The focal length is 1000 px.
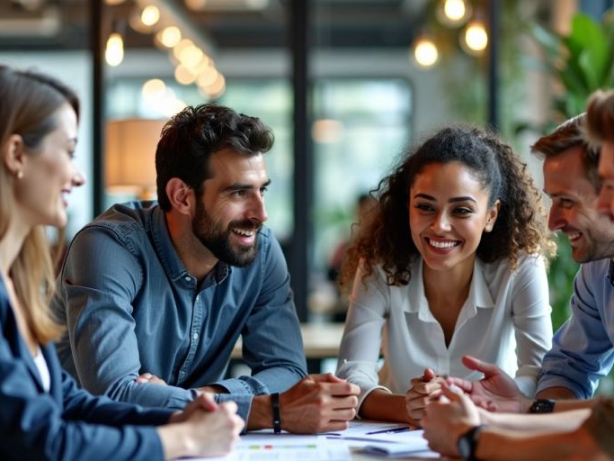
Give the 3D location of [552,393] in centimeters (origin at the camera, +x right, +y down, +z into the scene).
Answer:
(60, 40, 243)

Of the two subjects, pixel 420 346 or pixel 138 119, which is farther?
pixel 138 119

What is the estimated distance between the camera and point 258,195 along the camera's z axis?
266 cm

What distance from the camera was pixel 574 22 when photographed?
5.02m

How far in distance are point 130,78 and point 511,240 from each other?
10.8 metres

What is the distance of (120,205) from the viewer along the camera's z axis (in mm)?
2786

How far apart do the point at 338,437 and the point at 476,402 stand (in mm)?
356

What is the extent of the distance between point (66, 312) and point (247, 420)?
0.61m

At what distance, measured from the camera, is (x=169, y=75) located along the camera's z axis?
13.1 metres

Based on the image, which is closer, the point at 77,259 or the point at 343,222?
the point at 77,259

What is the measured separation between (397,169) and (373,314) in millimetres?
445

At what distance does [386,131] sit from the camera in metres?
13.0

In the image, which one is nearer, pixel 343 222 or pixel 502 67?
pixel 502 67

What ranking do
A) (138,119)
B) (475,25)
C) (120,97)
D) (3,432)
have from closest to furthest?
(3,432)
(138,119)
(475,25)
(120,97)

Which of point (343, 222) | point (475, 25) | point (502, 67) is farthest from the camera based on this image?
point (343, 222)

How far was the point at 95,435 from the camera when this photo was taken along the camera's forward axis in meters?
1.65

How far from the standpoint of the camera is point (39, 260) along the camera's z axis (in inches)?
73.3

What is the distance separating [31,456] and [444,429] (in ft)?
2.39

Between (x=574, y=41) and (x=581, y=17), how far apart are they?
0.13 metres

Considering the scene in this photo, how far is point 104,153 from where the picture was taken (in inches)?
239

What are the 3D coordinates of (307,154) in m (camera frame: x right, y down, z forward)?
(0.01, -0.46, 6.07)

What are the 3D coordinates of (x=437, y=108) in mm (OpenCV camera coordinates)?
(1666, -1557, 12691)

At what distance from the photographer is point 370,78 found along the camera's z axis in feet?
42.6
